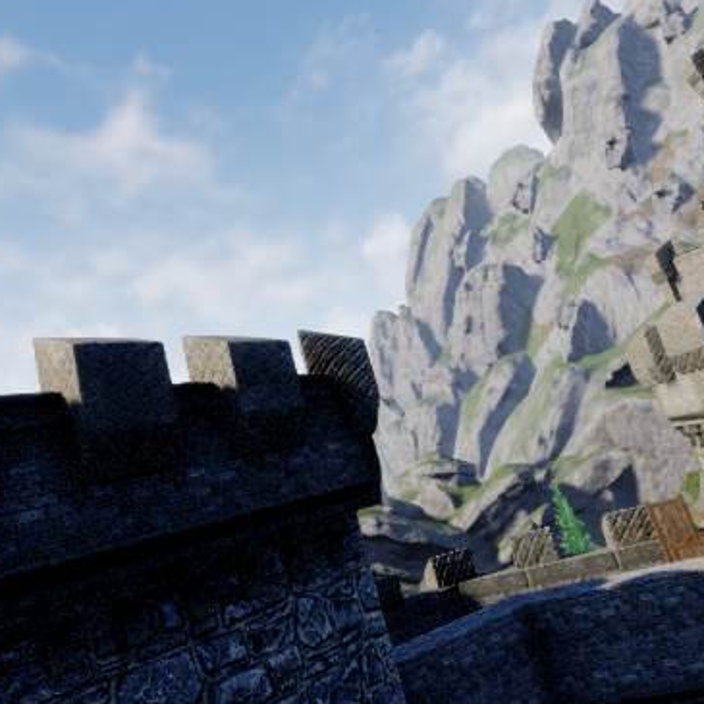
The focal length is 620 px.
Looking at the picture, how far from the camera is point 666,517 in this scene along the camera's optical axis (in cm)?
1913

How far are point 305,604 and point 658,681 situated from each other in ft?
32.9

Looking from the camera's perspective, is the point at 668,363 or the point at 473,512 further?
the point at 473,512

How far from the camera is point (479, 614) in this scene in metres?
15.9

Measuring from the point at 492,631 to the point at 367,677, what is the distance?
5.54 m

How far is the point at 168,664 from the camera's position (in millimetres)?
8300

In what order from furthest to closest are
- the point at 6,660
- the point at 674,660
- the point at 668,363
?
the point at 668,363 > the point at 674,660 > the point at 6,660

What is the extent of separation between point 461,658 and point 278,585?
263 inches

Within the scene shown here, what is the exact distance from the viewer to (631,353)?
25387mm

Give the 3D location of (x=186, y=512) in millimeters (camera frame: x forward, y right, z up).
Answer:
(8715, -2415, -2316)

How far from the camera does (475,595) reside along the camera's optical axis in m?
20.0

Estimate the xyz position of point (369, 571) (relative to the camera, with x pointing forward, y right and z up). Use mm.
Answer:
(11673, 278, -4168)

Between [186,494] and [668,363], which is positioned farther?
[668,363]

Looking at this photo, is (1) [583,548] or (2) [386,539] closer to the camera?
(1) [583,548]

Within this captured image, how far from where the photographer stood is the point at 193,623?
876 centimetres

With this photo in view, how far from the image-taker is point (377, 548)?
72833mm

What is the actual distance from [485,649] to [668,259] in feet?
103

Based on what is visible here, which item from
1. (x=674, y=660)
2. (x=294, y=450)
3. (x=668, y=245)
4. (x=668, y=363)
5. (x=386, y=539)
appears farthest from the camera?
(x=386, y=539)

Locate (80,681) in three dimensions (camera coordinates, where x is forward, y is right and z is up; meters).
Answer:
(7.44, -3.40, -4.11)

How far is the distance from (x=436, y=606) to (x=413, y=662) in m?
5.87

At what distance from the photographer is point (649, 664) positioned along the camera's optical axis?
15.2 metres

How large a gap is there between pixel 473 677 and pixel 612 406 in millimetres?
73551

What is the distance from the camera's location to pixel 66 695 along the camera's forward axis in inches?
287
